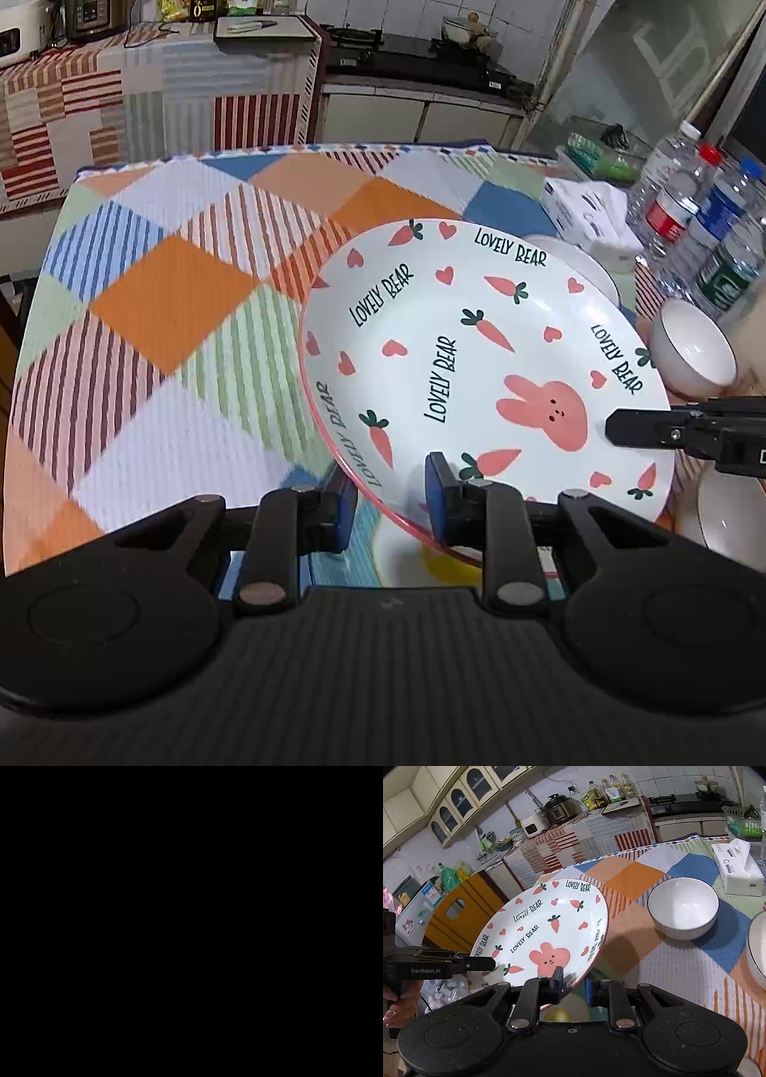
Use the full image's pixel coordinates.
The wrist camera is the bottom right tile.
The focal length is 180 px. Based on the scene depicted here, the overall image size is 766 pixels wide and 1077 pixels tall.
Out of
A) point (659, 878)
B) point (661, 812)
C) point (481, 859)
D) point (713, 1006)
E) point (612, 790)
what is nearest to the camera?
point (713, 1006)

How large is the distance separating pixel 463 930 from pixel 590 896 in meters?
0.617

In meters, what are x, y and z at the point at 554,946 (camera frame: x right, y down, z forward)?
(-0.019, 0.016, 0.199)

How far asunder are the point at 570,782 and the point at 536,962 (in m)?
1.683

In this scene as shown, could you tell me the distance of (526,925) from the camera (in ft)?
0.788

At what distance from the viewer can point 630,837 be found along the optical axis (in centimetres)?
109.4

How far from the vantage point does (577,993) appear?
0.910 ft

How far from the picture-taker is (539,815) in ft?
4.437

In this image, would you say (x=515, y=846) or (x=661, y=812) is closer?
(x=661, y=812)

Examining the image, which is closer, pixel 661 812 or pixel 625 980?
pixel 625 980

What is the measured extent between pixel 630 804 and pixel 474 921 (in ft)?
3.834

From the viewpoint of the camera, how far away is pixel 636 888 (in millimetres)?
386

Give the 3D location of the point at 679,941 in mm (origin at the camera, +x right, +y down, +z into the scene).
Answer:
(177, 15, 255)

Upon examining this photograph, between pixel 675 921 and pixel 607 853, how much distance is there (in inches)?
45.01

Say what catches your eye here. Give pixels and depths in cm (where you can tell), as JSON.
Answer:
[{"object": "green basket", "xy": [742, 824]}, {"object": "tissue pack", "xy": [737, 867]}, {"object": "yellow cabinet", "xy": [462, 909], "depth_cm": 63.7}]

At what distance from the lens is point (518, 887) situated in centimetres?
180.0

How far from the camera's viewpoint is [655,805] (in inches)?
36.27

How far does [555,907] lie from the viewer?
230mm
